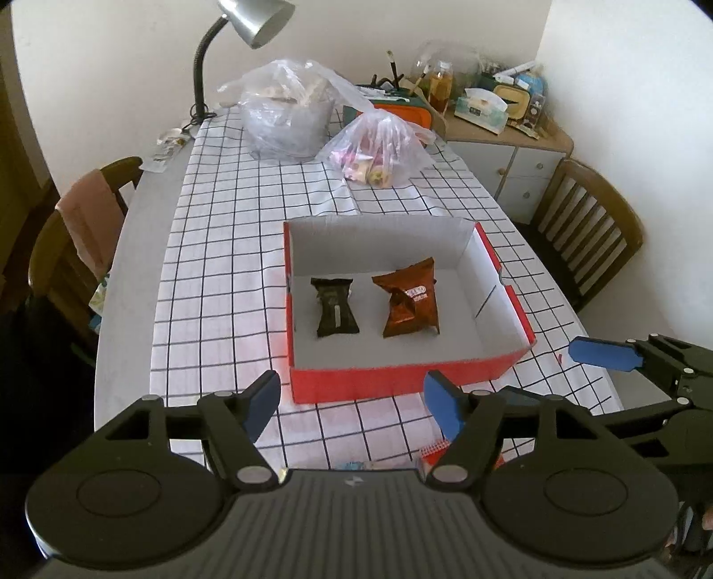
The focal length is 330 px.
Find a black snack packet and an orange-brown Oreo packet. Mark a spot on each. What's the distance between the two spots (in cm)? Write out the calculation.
Black snack packet: pixel (333, 292), depth ≈ 43.2 cm
Orange-brown Oreo packet: pixel (412, 302), depth ≈ 42.0 cm
Difference in the image plane ≈ 10.2 cm
Depth difference = 43.2 - 42.0 = 1.2 cm
Straight-line distance = √(difference in the image plane² + depth difference²) = √(10.2² + 1.2²) = 10.3 cm
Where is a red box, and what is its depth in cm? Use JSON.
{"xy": [486, 332], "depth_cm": 44.4}
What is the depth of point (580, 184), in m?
0.925
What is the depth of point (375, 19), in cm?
74.3
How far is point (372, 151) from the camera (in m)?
0.606
